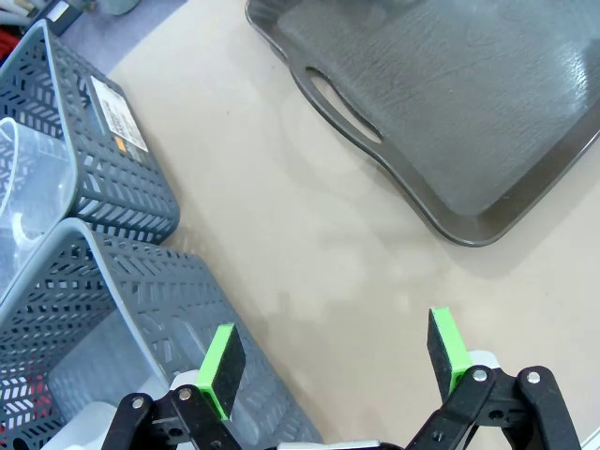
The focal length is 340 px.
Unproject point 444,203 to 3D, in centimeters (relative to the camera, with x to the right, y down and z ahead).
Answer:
(10.1, -1.9, 22.8)

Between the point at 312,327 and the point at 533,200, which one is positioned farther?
the point at 312,327

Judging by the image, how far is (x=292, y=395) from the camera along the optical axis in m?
0.24

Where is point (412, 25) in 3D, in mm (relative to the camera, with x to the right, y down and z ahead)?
(95, -176, 246)

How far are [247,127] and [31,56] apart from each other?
23.9cm

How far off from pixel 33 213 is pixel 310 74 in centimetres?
25.6

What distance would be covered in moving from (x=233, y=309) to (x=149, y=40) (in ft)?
1.01

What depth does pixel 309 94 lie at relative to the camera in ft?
0.73

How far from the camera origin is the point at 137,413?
0.09 m

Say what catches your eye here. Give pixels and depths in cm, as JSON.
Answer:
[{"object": "grey woven-look plastic basket", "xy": [123, 179], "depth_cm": 20.9}]

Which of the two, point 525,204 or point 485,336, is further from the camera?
point 485,336

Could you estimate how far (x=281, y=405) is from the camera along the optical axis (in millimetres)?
217

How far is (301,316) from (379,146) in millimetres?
135

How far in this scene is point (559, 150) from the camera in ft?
0.66

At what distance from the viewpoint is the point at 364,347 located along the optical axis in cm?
23.6

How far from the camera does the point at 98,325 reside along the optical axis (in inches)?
11.20

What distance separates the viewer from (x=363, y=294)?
0.789ft

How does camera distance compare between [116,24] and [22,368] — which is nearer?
[22,368]
